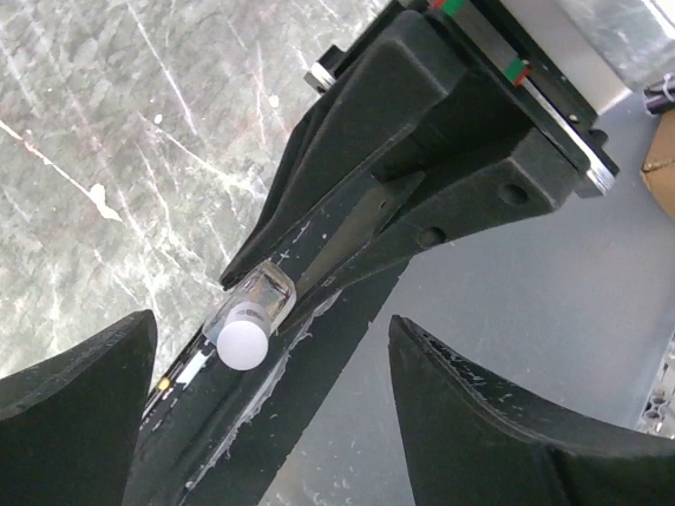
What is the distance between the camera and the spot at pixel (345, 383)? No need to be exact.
I'd say 0.46 meters.
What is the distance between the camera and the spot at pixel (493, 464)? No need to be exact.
I'd say 0.07 meters.
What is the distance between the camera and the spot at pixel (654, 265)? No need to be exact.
I'd say 0.70 meters.
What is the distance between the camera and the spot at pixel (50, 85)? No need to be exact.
I'd say 0.37 meters.
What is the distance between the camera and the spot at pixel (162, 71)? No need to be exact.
I'd say 0.41 meters.
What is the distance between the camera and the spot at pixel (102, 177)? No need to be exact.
I'd say 0.38 meters.
